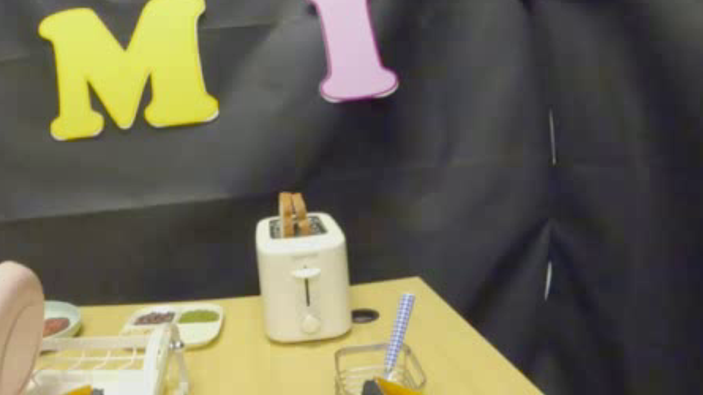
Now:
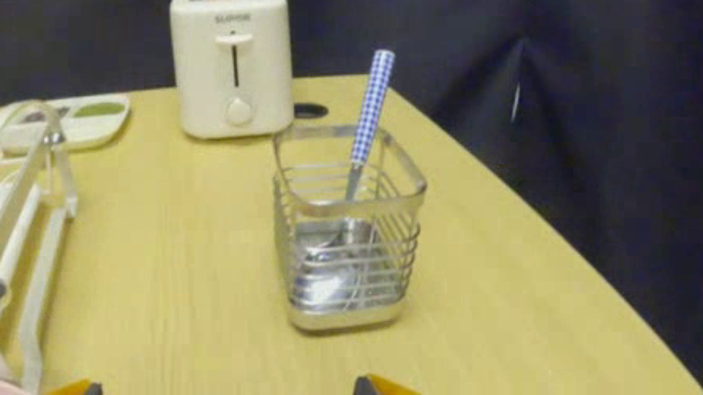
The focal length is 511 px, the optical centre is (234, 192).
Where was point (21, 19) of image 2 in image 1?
[127, 228]
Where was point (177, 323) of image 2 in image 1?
out of view
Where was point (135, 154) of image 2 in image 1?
[230, 352]
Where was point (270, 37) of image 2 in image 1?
[333, 268]
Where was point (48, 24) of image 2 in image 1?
[150, 234]
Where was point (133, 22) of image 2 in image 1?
[222, 241]
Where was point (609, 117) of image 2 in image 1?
[622, 280]
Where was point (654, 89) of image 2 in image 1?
[656, 249]
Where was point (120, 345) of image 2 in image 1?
out of view
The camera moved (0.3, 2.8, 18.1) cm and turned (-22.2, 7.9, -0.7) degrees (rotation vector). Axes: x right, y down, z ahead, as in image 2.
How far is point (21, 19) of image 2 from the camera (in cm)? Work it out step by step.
In image 1: (127, 228)
Lens distortion: too large to triangulate
Depth by eye ≈ 74.1 cm
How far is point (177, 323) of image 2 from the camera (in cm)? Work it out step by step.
In image 1: out of view, so can't triangulate
Depth by eye ≈ 30.6 cm
